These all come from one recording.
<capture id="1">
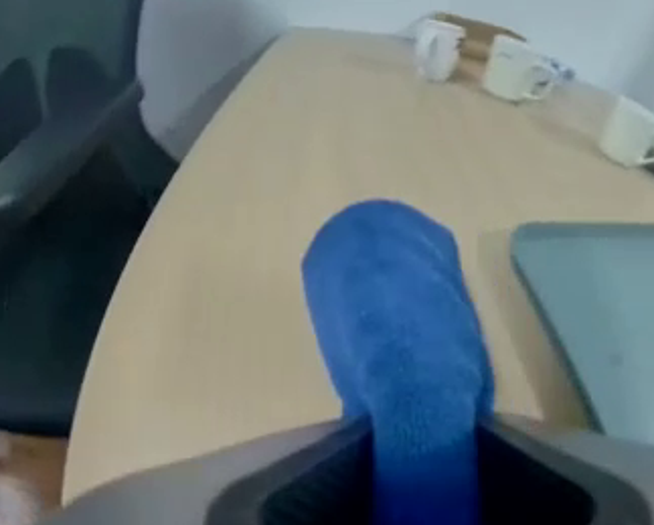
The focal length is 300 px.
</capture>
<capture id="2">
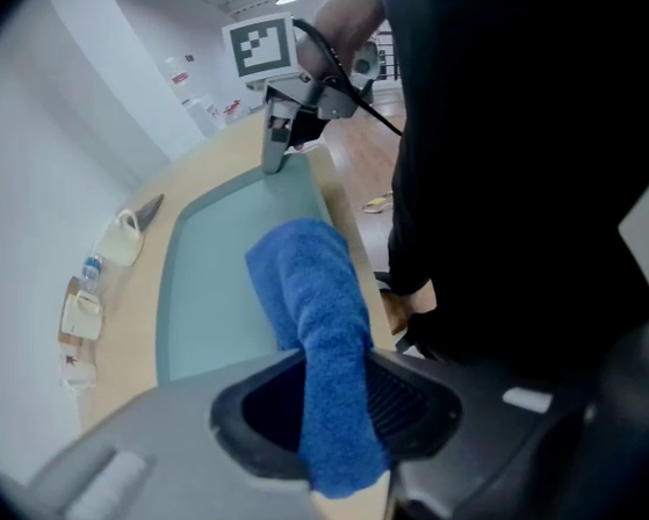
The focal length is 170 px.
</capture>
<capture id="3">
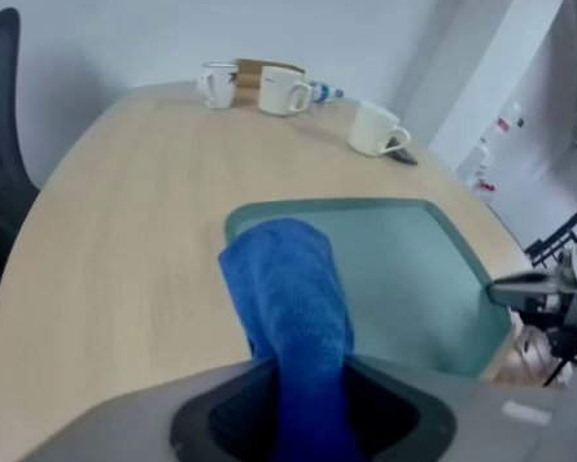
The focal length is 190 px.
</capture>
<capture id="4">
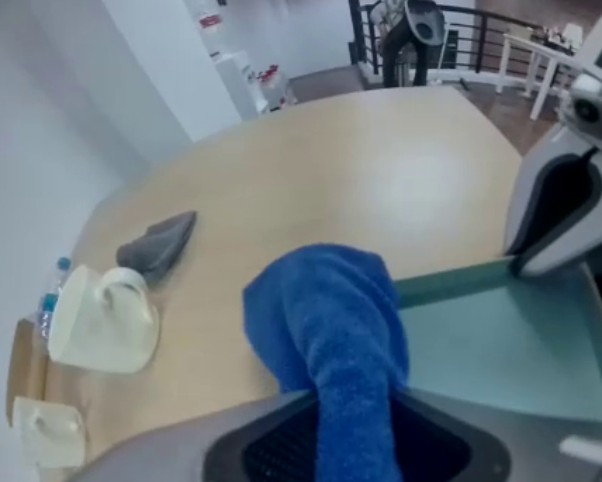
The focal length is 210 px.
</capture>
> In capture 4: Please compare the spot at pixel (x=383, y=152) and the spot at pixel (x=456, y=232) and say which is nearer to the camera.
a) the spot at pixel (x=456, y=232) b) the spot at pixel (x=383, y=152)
a
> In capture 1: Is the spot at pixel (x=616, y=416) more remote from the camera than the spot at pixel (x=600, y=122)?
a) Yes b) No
b
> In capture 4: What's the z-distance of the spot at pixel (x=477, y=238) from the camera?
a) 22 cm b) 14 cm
b
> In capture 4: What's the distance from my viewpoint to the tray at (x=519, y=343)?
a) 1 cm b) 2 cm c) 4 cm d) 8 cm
d
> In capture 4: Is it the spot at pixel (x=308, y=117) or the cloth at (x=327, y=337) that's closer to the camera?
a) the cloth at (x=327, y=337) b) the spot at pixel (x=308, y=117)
a
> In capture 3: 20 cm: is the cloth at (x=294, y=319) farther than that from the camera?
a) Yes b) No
b
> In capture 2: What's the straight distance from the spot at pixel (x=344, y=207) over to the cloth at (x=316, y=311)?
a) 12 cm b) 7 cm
a
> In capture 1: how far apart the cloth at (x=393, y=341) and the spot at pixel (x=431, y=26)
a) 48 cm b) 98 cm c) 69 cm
a
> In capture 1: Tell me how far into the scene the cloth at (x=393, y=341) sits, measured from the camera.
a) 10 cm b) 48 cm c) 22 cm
a
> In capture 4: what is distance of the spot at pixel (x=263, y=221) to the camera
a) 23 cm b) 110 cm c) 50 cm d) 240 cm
a
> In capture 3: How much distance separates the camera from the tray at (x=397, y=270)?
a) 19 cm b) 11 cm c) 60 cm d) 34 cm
a
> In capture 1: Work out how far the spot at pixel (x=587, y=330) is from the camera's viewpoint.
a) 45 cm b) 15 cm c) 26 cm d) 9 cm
b
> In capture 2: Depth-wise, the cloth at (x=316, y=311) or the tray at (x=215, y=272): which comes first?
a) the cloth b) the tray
a
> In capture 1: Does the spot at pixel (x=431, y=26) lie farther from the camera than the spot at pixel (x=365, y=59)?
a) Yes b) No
b
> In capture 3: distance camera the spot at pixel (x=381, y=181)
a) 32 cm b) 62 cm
a
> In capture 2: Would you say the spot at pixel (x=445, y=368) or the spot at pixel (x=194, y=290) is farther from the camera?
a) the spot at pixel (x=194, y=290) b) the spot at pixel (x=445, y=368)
a
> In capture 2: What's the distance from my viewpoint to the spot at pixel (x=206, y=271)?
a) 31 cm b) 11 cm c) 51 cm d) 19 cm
d
